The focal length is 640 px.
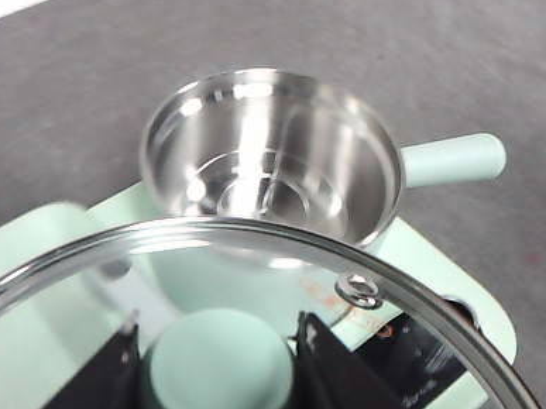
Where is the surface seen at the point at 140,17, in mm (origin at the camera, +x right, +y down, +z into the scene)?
(-142, -200, 672)

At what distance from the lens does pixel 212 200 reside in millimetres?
443

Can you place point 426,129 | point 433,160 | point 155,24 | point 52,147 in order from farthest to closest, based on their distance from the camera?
point 155,24 > point 426,129 > point 52,147 > point 433,160

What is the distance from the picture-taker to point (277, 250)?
192mm

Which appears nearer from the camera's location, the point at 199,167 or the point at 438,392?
the point at 438,392

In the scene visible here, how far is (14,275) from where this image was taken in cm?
17.1

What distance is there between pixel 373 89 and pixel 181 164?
0.286 metres

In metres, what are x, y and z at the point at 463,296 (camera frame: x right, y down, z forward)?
(0.123, 0.060, 0.433)

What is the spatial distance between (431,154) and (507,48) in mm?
337

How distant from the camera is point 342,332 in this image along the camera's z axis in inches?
7.61

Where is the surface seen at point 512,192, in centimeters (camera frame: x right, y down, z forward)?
(20.6, -1.1, 57.4)

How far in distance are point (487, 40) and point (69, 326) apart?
2.060ft

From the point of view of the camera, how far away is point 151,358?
109mm

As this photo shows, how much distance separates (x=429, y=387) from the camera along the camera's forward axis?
0.391 meters

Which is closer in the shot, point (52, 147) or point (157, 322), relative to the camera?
point (157, 322)

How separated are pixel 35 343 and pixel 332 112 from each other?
0.925 ft

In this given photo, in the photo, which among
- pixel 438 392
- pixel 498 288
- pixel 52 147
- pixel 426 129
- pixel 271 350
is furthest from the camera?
pixel 426 129

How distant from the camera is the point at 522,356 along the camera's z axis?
1.567 feet

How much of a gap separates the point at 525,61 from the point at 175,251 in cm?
60.0

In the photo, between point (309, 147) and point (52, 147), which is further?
point (52, 147)

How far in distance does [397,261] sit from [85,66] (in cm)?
36.2

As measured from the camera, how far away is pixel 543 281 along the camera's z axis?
0.520 m

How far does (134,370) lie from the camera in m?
0.107
